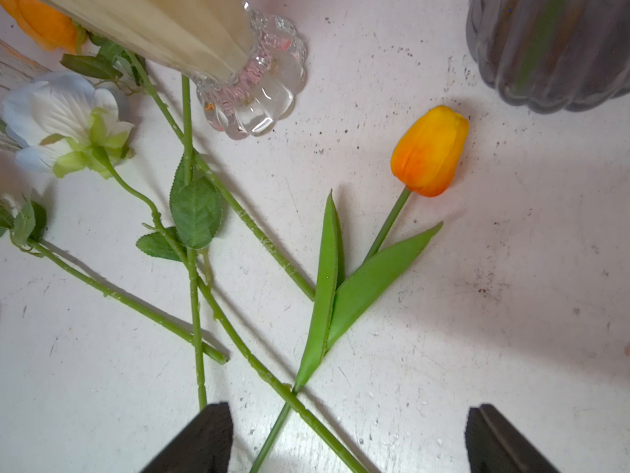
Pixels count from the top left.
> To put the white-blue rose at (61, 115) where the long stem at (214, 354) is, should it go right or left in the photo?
right
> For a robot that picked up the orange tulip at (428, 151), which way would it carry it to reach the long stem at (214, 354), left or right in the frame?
left
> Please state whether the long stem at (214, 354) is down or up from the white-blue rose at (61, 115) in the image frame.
down
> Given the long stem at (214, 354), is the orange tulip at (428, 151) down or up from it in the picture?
up
